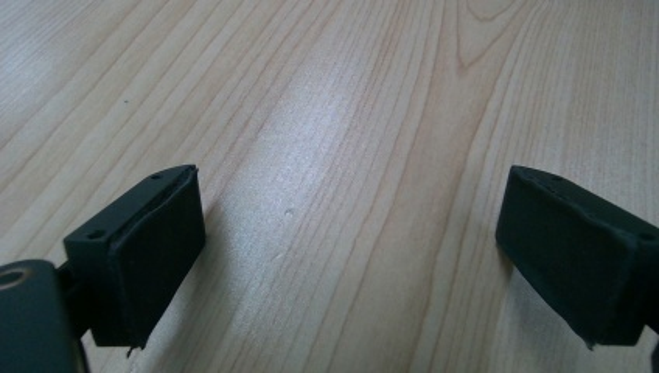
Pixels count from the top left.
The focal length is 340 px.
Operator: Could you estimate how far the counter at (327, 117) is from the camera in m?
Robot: 0.12
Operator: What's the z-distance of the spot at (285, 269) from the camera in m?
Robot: 0.10
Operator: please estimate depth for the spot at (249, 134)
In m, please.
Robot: 0.11
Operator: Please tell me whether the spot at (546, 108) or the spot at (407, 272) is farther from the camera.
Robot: spot at (546, 108)
